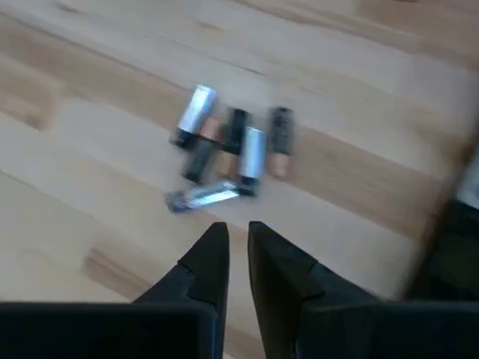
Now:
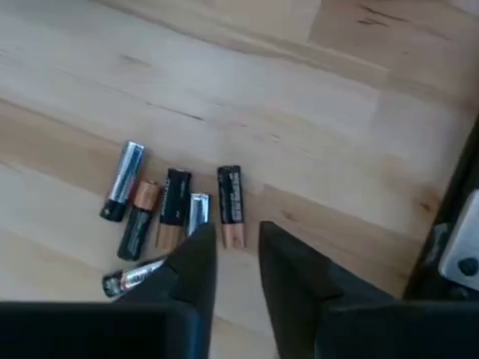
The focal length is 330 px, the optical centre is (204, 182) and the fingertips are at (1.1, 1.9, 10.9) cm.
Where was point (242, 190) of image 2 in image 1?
[291, 131]
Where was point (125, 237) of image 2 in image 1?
[190, 161]
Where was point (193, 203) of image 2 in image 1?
[250, 136]
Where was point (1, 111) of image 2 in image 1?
[97, 61]
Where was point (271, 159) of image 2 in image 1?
[316, 107]
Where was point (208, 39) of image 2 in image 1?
[270, 11]
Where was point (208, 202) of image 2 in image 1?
[263, 136]
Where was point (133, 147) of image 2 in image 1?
[200, 89]
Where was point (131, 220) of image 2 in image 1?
[196, 148]
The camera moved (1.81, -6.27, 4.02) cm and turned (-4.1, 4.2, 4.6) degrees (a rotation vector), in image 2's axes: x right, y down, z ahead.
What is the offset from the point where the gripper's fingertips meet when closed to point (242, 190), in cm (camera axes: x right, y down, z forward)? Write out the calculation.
Match in image 1: (291, 131)
Lens distortion: small
Corrected for the turn = (291, 131) rotated by (4.1, -4.2, -4.6) degrees = (261, 102)
Disparity in y = 102 − 190 = -88 px
Pixels from centre = 102 − 182 = -80 px
Depth = (focal length × move down − pixels from centre × move ahead) ÷ disparity = (330 × (-6.27) − (-80) × 4.02) ÷ (-88) = (-2069.1 − (-321.6)) ÷ (-88) = -1747.5 ÷ (-88) = 19.9 cm
Right of the camera = (x − centre x) × depth ÷ focal length = (242 − 204) × 19.9 ÷ 330 = 2.3 cm
Down from the camera = (y − centre y) × depth ÷ focal length = (190 − 182) × 19.9 ÷ 330 = 0.5 cm
From the fingertips = (right, down, depth) − fingertips = (2.3, 0.5, 19.9) − (1.1, 1.9, 10.9) = (1.2, -1.4, 9.0) cm
Between the fingers? no
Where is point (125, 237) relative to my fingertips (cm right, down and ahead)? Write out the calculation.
Match in image 1: (190, 161)
Lens distortion: small
Corrected for the turn = (190, 161) rotated by (4.1, -4.2, -4.6) degrees = (163, 139)
Disparity in y = 139 − 237 = -98 px
Pixels from centre = 139 − 182 = -43 px
Depth = (focal length × move down − pixels from centre × move ahead) ÷ disparity = (330 × (-6.27) − (-43) × 4.02) ÷ (-98) = (-2069.1 − (-172.86)) ÷ (-98) = -1896.24 ÷ (-98) = 19.3 cm
Right of the camera = (x − centre x) × depth ÷ focal length = (125 − 204) × 19.3 ÷ 330 = -4.6 cm
Down from the camera = (y − centre y) × depth ÷ focal length = (237 − 182) × 19.3 ÷ 330 = 3.2 cm
From the fingertips = (right, down, depth) − fingertips = (-4.6, 3.2, 19.3) − (1.1, 1.9, 10.9) = (-5.7, 1.3, 8.4) cm
Between the fingers? no
